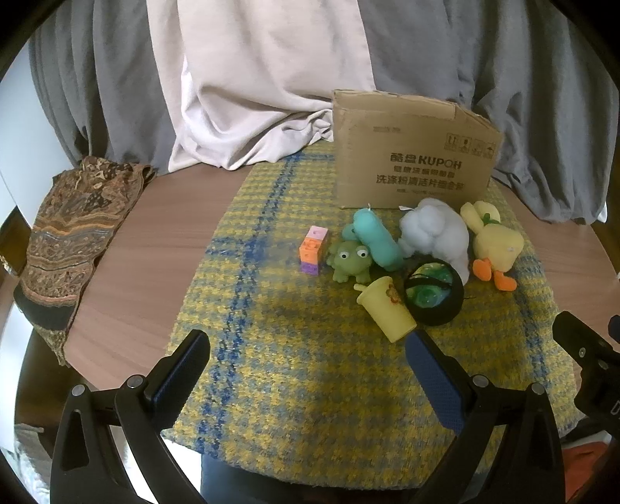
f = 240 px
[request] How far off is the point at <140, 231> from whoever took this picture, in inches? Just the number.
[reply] 15.1
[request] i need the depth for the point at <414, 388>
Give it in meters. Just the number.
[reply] 0.181
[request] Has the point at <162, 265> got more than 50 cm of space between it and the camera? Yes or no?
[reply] no
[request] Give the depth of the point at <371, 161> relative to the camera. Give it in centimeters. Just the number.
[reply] 27.5
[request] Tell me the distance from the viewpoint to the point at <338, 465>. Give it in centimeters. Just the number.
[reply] 14.5
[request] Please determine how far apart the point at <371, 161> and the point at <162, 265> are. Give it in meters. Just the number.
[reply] 0.332
